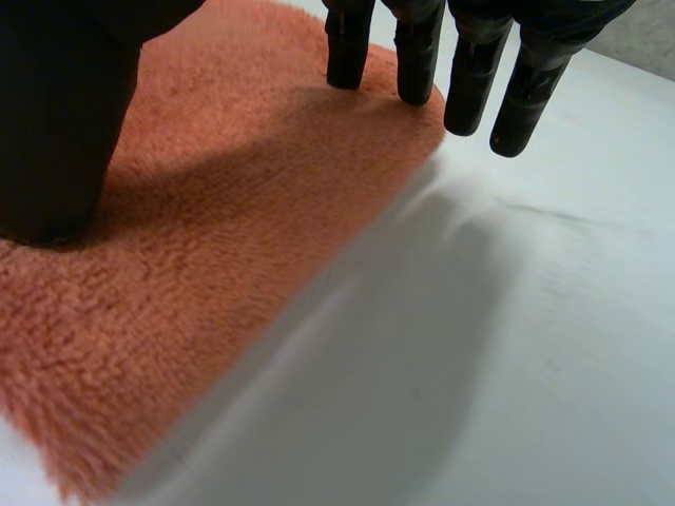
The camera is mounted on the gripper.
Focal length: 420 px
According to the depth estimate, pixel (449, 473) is 11 centimetres from the camera.
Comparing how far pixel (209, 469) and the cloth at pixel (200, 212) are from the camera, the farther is the cloth at pixel (200, 212).
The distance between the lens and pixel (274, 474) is 10 centimetres.
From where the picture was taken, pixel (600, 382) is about 14 centimetres away.
